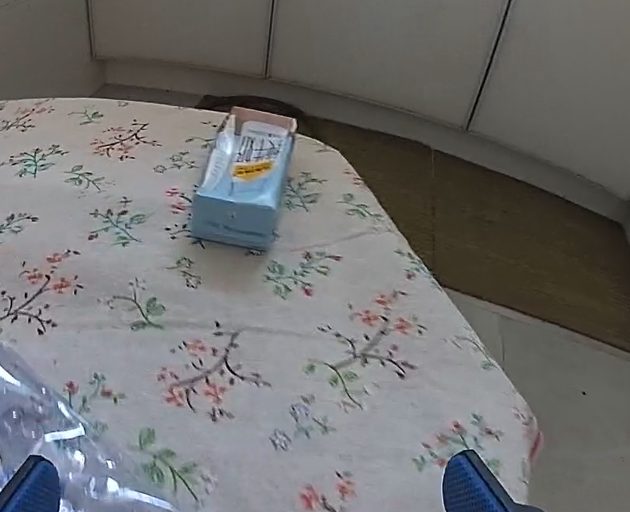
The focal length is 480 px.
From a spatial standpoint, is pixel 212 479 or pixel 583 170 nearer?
pixel 212 479

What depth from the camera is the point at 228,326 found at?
25.4cm

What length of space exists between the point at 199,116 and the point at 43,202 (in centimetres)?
15.8

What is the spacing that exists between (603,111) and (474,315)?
19.91 inches

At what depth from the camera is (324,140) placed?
0.916 m

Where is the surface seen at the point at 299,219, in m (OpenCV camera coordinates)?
(-0.011, -0.025, 0.326)

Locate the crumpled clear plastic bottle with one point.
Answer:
[76, 496]

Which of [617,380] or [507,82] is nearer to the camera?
[617,380]

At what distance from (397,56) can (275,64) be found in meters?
0.234

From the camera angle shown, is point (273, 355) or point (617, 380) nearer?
point (273, 355)

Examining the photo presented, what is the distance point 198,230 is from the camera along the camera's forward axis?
28.6 cm

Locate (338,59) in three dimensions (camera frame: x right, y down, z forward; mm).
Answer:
(52, -370, 845)

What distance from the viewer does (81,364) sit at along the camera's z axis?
0.220 metres

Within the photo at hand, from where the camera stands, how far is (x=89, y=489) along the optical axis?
6.16 inches

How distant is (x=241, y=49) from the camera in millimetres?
865

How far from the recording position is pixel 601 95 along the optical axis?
74.6cm

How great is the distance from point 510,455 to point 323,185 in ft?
0.742

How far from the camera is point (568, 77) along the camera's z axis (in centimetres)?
74.9

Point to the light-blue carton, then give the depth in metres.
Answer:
(241, 188), 0.286 metres
